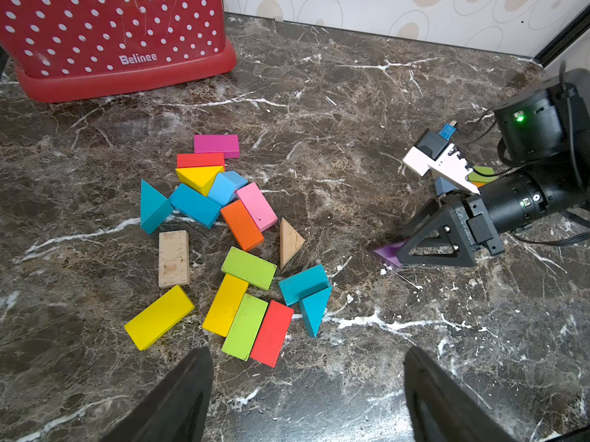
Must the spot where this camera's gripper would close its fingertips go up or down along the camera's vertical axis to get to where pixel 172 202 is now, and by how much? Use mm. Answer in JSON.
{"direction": "up", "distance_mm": 72}

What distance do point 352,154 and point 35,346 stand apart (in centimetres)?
44.5

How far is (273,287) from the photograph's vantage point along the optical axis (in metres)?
0.310

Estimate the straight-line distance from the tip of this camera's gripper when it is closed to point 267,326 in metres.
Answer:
0.197

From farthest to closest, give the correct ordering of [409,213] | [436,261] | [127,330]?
[409,213] > [436,261] > [127,330]

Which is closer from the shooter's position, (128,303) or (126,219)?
(128,303)

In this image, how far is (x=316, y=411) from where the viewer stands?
27.1cm

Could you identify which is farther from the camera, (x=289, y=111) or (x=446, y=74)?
(x=446, y=74)

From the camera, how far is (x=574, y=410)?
318mm

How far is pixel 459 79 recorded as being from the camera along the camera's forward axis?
54.2cm

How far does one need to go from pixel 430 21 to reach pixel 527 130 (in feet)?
1.663

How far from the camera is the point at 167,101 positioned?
1.260 ft

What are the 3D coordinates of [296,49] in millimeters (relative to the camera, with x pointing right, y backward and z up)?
(4, -478, 310)

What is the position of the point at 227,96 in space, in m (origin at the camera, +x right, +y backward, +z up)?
(-0.108, -0.407, 0.189)

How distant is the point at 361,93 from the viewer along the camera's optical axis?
467mm

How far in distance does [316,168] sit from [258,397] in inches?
11.44

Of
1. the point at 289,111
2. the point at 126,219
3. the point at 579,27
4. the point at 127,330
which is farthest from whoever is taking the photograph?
the point at 579,27

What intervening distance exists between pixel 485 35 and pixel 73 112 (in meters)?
0.886

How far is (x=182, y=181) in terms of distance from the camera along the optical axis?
328 mm

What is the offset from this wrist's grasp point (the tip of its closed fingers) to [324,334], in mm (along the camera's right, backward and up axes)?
(33, -206, -80)

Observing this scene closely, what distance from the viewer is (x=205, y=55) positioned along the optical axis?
373 mm

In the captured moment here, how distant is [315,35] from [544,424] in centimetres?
69.5

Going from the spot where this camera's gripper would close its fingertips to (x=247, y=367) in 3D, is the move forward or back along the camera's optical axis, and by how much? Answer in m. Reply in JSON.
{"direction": "forward", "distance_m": 0.181}

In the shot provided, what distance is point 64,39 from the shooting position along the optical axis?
11.48 inches

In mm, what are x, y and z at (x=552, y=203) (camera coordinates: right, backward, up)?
(270, -246, 17)

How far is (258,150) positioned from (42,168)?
0.873 ft

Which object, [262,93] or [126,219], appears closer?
[126,219]
